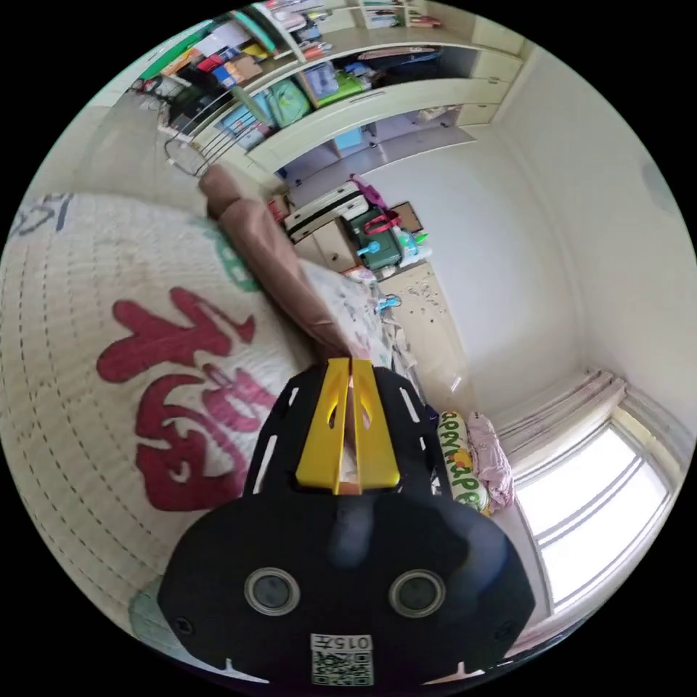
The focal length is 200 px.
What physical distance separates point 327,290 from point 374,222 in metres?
1.775

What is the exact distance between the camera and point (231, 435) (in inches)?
4.42

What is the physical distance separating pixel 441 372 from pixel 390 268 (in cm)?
141.7

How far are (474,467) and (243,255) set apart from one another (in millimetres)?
2104

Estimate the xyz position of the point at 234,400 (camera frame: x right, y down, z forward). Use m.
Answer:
(-0.081, 0.030, 0.126)

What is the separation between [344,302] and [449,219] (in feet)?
7.720

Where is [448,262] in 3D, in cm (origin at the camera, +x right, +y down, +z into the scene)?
(115.9, -112.6, 214.9)

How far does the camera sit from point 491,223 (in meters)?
1.894

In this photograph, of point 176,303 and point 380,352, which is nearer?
point 176,303

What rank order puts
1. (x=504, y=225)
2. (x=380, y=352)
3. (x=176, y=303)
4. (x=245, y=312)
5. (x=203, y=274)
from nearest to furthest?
(x=176, y=303) < (x=203, y=274) < (x=245, y=312) < (x=380, y=352) < (x=504, y=225)

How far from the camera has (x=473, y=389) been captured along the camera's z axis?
2.514 metres

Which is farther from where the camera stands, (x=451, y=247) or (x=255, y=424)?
(x=451, y=247)

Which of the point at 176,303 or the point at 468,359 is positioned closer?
the point at 176,303

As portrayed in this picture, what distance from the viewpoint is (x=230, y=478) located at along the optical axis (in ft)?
0.317

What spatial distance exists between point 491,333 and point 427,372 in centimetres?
100.7

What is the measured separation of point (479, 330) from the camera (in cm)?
230.2

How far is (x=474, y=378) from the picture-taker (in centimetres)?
247.8

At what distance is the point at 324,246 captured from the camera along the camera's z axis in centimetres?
167.7

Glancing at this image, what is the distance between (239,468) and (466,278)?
2.725 m

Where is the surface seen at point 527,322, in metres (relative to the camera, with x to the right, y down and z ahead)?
(2.372, -0.451, 2.125)

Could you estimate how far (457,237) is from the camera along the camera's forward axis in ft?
6.698

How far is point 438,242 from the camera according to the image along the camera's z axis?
6.905 ft

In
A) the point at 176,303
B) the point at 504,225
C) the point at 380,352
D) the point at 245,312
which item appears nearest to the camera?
the point at 176,303
